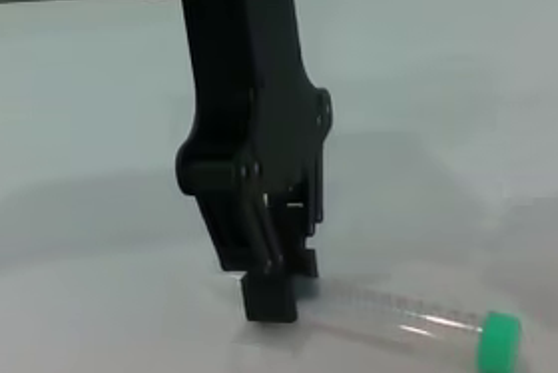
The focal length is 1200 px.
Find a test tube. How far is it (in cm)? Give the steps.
Location: (489, 338)
Endpoints: (300, 307), (519, 350)
Size in the image = sqrt((519 - 300)^2 + (350 - 307)^2) = 223 px
True size ≈ 8.3 cm
Distance = focal length * true size / size in the image = 1200 * 8.3 / 223 = 44.7 cm
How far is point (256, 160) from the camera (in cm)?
39.3
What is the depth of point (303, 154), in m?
0.433
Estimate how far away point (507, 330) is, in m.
0.445
